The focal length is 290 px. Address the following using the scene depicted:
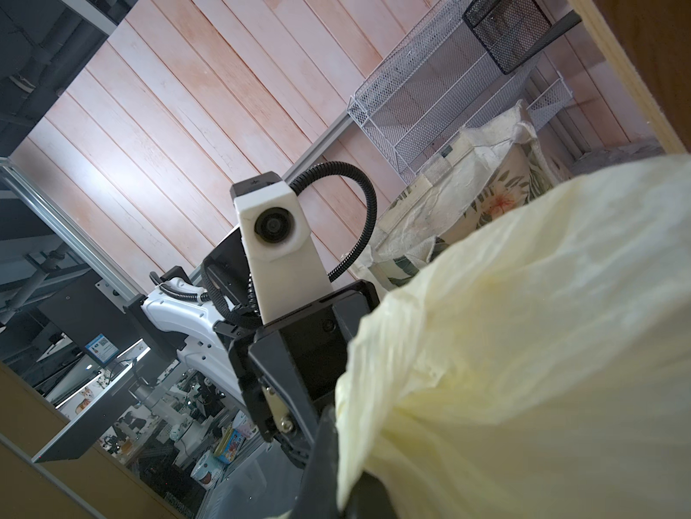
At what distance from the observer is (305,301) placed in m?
0.190

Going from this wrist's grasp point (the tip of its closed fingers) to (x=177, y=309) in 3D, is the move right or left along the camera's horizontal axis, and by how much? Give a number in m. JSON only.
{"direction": "left", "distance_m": 0.219}

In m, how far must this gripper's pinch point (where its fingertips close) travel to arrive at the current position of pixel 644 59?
0.274

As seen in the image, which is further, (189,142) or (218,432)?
(218,432)

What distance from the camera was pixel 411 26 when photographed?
657mm

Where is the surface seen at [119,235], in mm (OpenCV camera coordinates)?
(-580, -59, 724)

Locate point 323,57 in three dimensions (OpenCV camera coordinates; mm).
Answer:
(-52, -441, 666)

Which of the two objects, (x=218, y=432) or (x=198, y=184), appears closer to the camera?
(x=198, y=184)

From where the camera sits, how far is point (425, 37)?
0.556 m

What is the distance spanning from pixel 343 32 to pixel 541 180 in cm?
58.2

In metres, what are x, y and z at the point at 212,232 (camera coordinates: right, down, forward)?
(-0.342, -0.066, 0.730)

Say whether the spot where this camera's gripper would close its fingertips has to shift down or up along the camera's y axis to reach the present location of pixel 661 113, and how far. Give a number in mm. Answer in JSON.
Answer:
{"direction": "up", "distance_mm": 139}

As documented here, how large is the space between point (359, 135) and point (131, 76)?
21.81 inches

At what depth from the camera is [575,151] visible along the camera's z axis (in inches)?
26.77

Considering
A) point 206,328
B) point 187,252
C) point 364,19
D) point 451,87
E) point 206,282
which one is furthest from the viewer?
point 187,252

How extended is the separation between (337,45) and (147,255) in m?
0.674

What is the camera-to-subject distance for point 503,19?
1.722ft

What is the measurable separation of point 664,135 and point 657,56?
0.048 m

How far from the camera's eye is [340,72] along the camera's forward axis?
2.206 ft

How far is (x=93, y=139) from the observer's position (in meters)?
0.683

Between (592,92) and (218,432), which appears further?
(218,432)

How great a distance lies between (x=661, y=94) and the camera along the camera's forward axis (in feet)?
0.634

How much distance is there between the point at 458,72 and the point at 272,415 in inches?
26.37

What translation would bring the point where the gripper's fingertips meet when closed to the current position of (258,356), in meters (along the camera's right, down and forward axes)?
(-0.043, -0.001, 0.059)

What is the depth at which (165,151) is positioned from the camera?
0.695 metres

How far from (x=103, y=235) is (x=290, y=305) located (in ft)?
2.620

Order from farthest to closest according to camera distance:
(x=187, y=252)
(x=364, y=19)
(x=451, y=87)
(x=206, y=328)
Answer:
(x=187, y=252)
(x=364, y=19)
(x=451, y=87)
(x=206, y=328)
